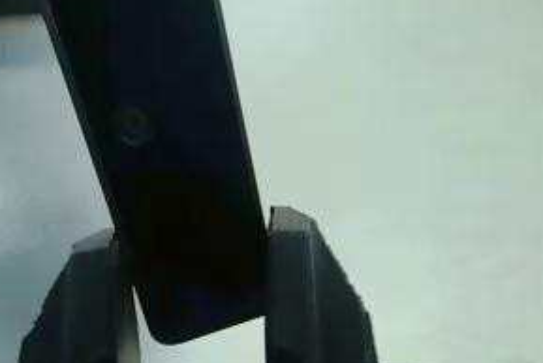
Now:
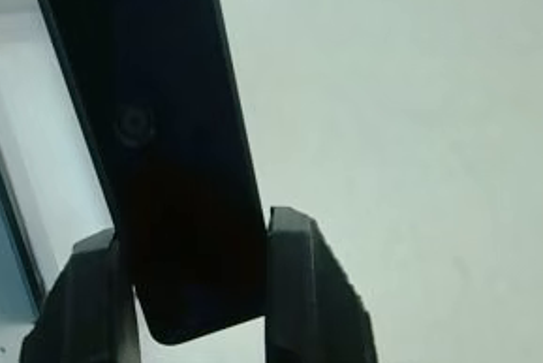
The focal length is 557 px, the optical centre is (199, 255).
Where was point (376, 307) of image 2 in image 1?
[380, 122]
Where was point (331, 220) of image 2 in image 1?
[324, 0]
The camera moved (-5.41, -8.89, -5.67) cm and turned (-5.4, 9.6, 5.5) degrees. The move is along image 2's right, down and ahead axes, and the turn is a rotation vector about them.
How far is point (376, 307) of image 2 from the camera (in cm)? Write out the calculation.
In image 1: (380, 122)
Lens distortion: small
Corrected for the turn = (380, 122) rotated by (5.4, -9.6, -5.5) degrees = (269, 59)
Parallax in y = 59 - 307 = -248 px
Pixels from centre = 59 - 255 = -196 px
Depth = (focal length * move down - pixels from centre * move ahead) / parallax = (557 * (-8.89) - (-196) * (-5.67)) / (-248) = (-4951.73 - 1111.32) / (-248) = -6063.05 / (-248) = 24.4 cm
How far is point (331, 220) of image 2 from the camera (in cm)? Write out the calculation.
In image 1: (324, 0)
Lens distortion: small
Corrected for the turn = (324, 0) rotated by (5.4, -9.6, -5.5) degrees = (204, -67)
Parallax in y = -67 - 220 = -287 px
Pixels from centre = -67 - 255 = -322 px
Depth = (focal length * move down - pixels from centre * move ahead) / parallax = (557 * (-8.89) - (-322) * (-5.67)) / (-287) = (-4951.73 - 1825.74) / (-287) = -6777.47 / (-287) = 23.6 cm
